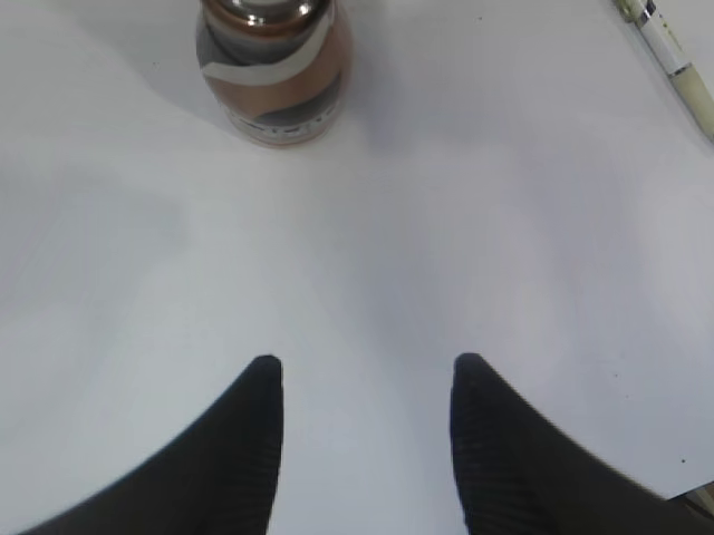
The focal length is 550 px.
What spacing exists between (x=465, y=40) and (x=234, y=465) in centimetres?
26.1

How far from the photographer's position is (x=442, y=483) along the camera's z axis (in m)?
0.293

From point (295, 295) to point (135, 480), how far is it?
0.688ft

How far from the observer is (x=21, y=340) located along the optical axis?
0.882 ft

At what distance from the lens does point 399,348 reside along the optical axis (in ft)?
0.947

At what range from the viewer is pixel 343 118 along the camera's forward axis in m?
0.283

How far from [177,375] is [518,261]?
0.186 m

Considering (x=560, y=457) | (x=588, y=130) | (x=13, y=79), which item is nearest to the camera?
(x=560, y=457)

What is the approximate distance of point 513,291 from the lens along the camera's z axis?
11.58 inches

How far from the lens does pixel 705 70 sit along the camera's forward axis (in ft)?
0.990

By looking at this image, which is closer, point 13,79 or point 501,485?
point 501,485

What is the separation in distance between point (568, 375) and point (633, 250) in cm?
7.6

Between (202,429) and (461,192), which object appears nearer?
(202,429)

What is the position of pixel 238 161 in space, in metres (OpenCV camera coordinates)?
(-0.060, -0.045, 0.278)

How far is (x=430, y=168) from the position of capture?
0.288 meters

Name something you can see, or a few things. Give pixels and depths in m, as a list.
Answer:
- bottle (275, 62): 0.167 m

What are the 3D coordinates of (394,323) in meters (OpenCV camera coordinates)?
(0.019, 0.039, 0.288)

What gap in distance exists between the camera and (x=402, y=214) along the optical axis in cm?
28.7
